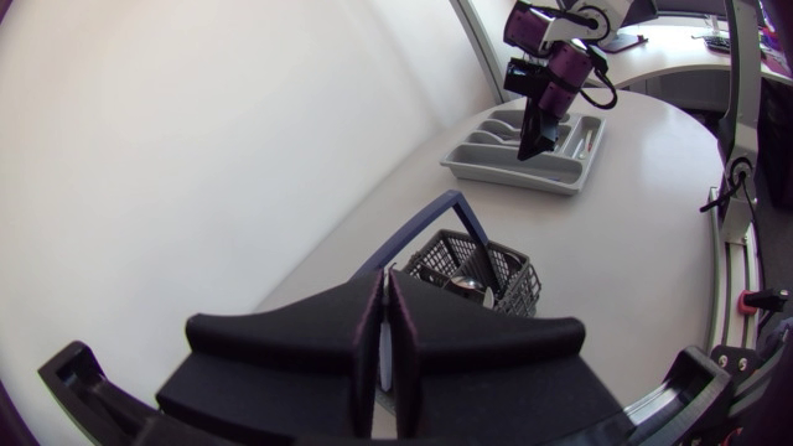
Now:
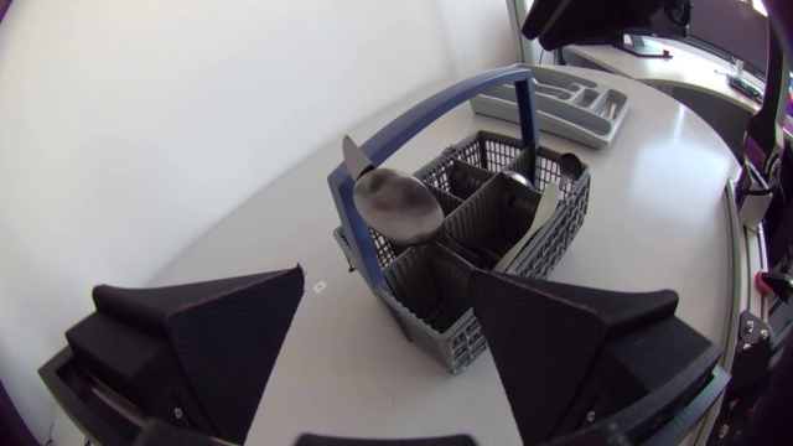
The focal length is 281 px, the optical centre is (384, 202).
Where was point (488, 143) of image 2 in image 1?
[450, 239]
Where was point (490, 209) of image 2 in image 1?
hidden
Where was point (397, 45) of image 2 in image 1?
[377, 119]
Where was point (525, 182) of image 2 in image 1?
[473, 284]
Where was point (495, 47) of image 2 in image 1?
[473, 87]
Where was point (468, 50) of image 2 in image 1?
[449, 99]
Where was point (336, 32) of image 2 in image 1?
[318, 125]
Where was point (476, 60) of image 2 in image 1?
[459, 106]
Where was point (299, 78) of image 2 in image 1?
[294, 177]
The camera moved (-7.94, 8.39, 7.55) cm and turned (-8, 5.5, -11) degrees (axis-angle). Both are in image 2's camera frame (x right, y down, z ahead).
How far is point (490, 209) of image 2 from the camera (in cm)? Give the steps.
In image 1: hidden, so can't triangulate
Estimated depth ≈ 26.1 cm
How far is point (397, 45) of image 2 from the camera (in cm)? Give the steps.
In image 1: (377, 119)
Lens distortion: too large to triangulate
Estimated depth ≈ 77.1 cm
